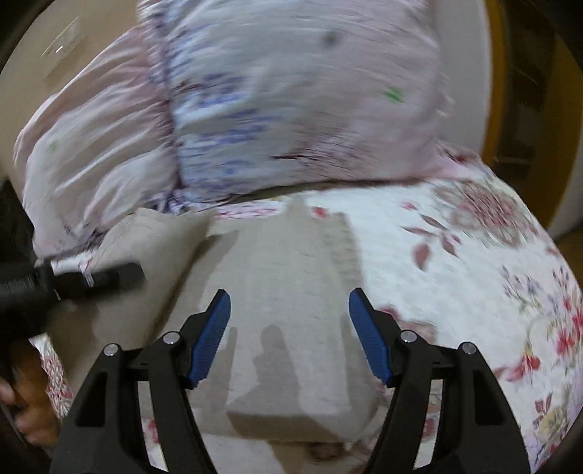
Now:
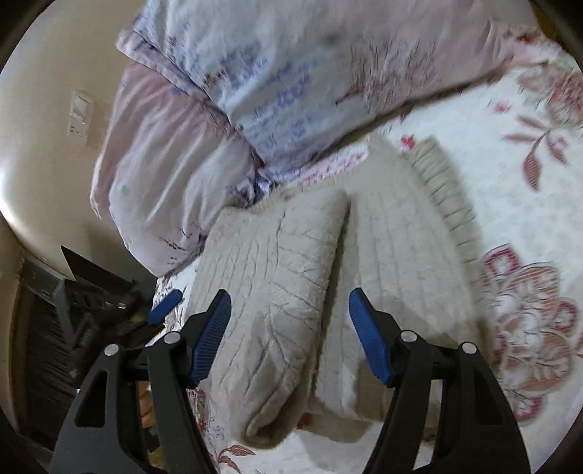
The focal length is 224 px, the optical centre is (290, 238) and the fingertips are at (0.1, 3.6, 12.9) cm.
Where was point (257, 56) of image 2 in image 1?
[236, 88]
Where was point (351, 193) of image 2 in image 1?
[258, 238]
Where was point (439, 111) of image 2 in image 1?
[355, 196]
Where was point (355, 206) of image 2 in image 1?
[260, 249]
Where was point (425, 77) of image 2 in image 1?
[356, 165]
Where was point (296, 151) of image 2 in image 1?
[219, 186]
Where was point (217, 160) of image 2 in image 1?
[146, 162]
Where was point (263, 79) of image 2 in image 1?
[226, 111]
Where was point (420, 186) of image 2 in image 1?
[323, 246]
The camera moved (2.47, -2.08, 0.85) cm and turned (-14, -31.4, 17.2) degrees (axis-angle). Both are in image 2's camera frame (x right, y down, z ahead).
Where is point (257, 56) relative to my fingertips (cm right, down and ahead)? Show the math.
In image 1: (236, 88)
Lens distortion: too large to triangulate
Depth by eye ~ 17.8 cm
Right of the camera ~ -3.6 cm
Down from the camera ~ -19.4 cm
Offset = (right, down, depth) - fingertips = (-3.6, -19.4, 17.8) - (0.1, 3.6, 12.9) = (-3.7, -23.0, 4.9) cm
Between the fingers? no
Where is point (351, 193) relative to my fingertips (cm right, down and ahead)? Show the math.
In image 1: (258, 238)
Lens distortion: too large to triangulate
Depth by eye ~ 19.5 cm
Right of the camera ~ 5.5 cm
Down from the camera ~ -4.1 cm
Offset = (right, down, depth) - fingertips = (5.5, -4.1, 19.5) - (0.1, 3.6, 12.9) = (5.4, -7.7, 6.6) cm
Between the fingers? no
